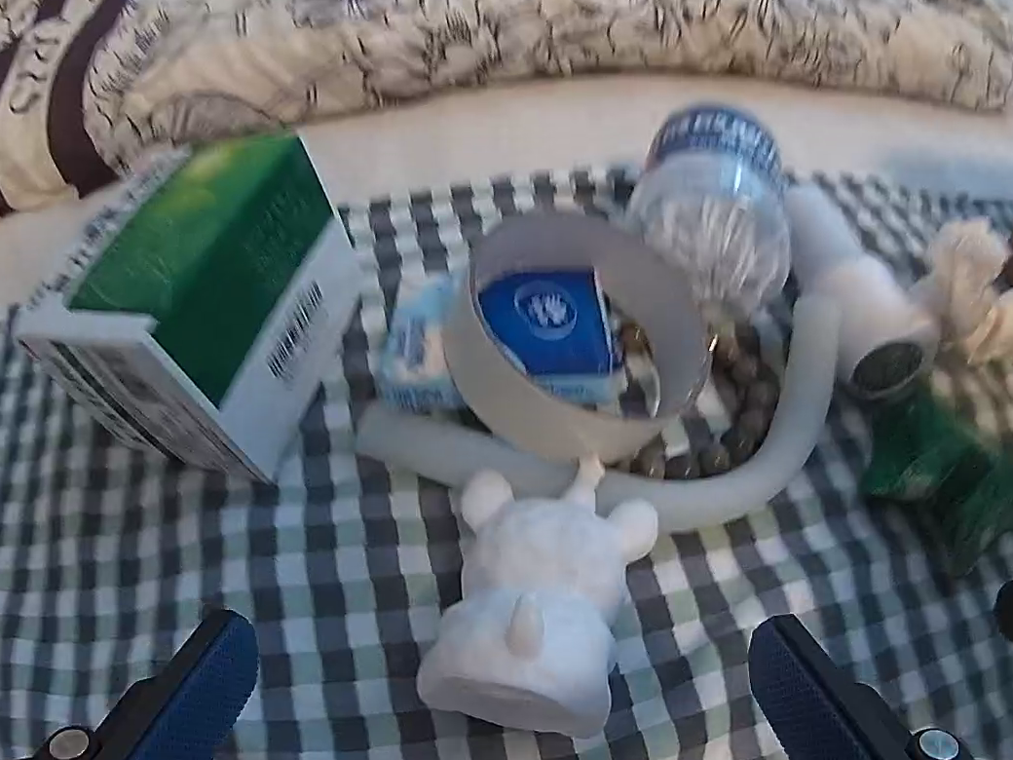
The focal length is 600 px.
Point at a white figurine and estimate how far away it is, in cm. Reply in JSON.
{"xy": [522, 652], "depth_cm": 12.0}
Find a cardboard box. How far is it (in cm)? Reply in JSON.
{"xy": [197, 313], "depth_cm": 13.8}
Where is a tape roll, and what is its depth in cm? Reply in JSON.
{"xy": [641, 282], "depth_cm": 19.7}
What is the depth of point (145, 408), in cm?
15.4
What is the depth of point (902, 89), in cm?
32.0
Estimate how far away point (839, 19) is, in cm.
28.6
